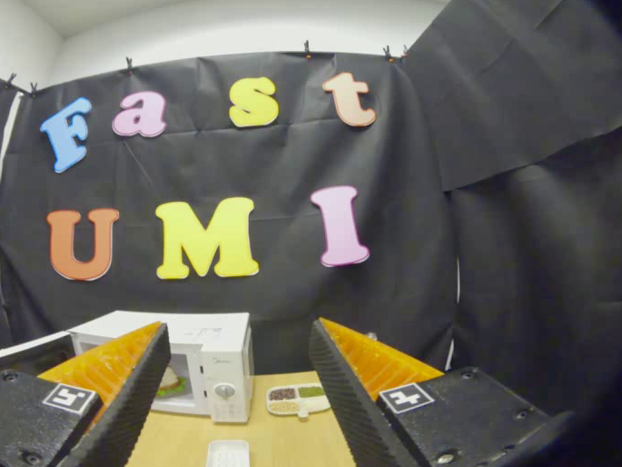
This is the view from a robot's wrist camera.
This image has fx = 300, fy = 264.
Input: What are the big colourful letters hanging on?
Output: A black curtain
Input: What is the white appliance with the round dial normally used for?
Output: Heating food
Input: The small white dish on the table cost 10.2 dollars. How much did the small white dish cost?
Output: The small white dish cost 10.2 dollars.
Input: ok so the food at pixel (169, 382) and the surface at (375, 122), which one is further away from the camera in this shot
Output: surface at (375, 122)
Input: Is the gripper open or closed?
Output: The gripper is open.
